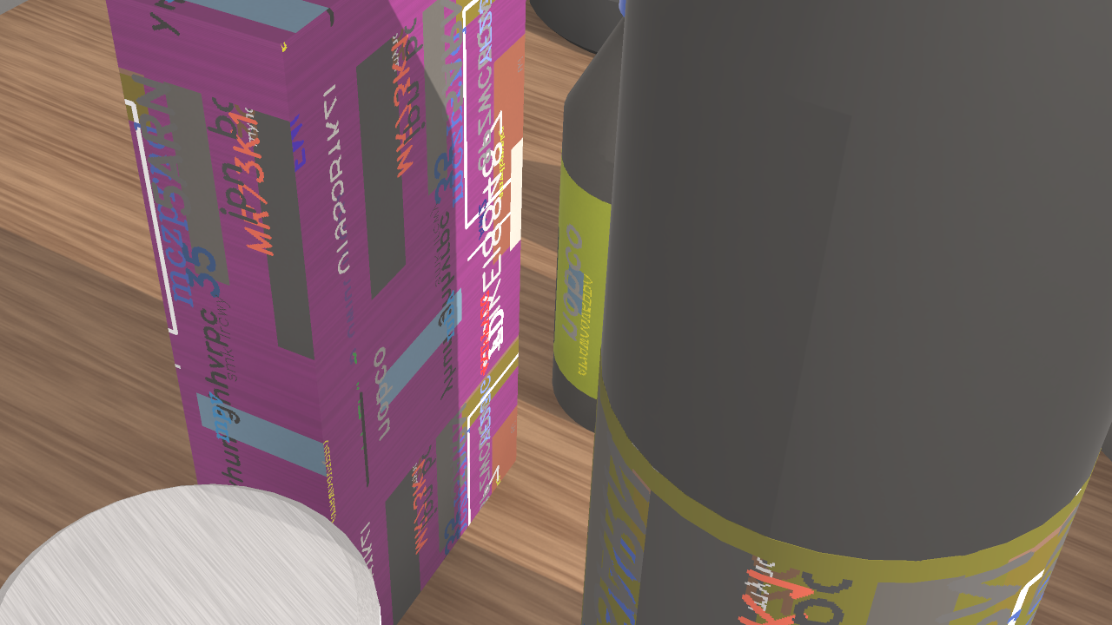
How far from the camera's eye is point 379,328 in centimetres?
32.5

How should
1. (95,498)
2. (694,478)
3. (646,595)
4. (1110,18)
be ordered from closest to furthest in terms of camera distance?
(1110,18), (694,478), (646,595), (95,498)

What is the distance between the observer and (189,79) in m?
0.268

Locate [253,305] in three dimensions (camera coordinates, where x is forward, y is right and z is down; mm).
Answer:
(300, -64, -1)

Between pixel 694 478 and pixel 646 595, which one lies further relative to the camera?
pixel 646 595

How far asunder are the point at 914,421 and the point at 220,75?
0.143 m

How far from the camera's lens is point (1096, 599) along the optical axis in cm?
41.1

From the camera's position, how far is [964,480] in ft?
0.682

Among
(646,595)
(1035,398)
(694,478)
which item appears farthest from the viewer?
(646,595)

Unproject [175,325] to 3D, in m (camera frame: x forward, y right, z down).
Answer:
(0.317, -0.085, 0.003)

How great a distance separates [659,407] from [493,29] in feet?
0.452

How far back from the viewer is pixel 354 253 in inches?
11.89

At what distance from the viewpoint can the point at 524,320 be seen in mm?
497

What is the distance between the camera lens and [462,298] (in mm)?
364

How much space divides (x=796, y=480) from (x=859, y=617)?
3.1cm

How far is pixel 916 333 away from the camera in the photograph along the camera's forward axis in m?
0.189

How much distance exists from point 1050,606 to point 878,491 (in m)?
0.229

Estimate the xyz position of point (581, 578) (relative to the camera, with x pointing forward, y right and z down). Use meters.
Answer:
(0.410, 0.007, 0.077)

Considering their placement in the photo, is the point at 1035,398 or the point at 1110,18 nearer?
the point at 1110,18

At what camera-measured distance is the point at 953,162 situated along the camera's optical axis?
0.562 feet

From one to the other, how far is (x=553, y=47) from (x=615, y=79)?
10.44 inches

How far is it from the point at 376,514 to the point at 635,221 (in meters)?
0.168

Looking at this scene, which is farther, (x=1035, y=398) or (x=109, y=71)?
(x=109, y=71)
